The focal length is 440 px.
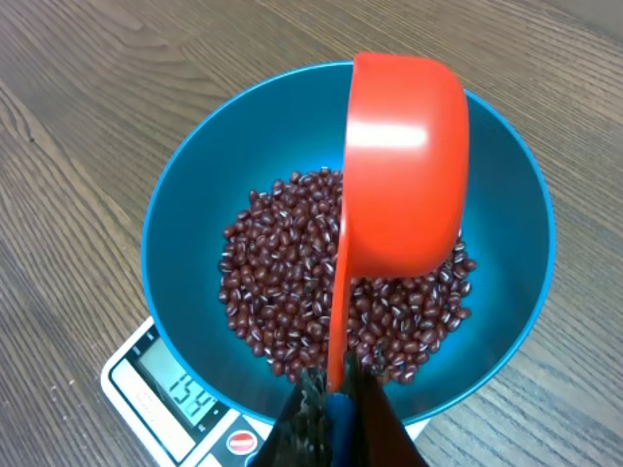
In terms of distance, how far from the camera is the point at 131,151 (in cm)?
34.5

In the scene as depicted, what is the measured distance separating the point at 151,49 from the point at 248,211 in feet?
0.78

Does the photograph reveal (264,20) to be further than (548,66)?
Yes

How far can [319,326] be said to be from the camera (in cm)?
20.5

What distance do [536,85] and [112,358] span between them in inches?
13.59

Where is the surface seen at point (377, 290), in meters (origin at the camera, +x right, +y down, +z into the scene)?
(0.032, 0.027, 0.210)

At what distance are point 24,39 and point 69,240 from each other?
23.3 cm

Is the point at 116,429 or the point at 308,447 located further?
the point at 116,429

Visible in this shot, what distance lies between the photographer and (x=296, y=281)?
0.21 m

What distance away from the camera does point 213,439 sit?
0.23 meters

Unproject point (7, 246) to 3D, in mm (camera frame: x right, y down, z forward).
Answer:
(-210, 9, 322)

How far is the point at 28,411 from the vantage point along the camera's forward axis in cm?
26.8

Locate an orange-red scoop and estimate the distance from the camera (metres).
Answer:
(405,160), 0.097 metres

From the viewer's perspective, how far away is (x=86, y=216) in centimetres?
32.4

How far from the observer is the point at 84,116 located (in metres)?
0.37

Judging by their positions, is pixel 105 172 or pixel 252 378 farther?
pixel 105 172

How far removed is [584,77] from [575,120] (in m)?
0.04

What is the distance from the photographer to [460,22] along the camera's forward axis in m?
0.36
